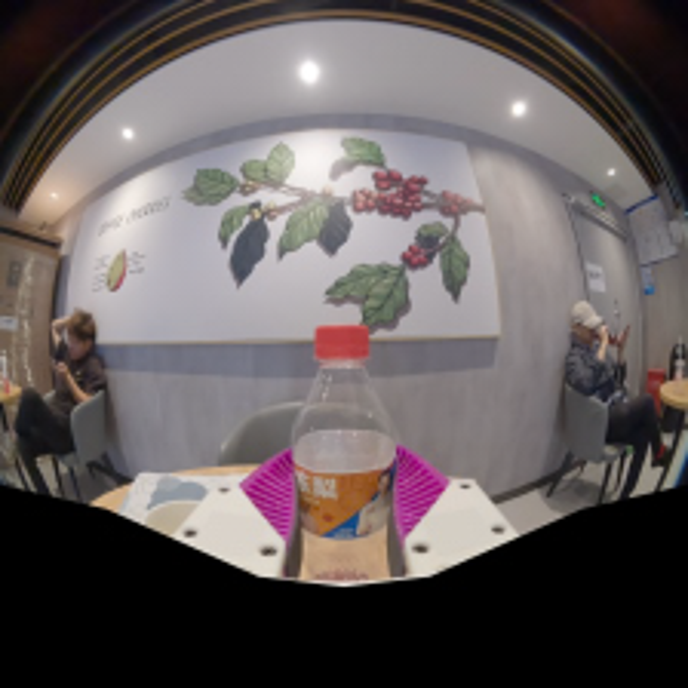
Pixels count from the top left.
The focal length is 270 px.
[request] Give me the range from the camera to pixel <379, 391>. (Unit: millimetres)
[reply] 1228 millimetres
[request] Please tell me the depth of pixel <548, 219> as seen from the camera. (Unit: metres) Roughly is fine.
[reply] 1.26 metres
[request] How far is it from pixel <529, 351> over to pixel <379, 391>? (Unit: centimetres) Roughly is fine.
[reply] 90 centimetres
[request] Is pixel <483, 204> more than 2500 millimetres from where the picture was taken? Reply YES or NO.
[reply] NO
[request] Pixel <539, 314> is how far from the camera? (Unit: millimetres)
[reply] 1257 millimetres
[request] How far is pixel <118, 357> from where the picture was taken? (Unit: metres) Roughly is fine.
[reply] 1.22 metres
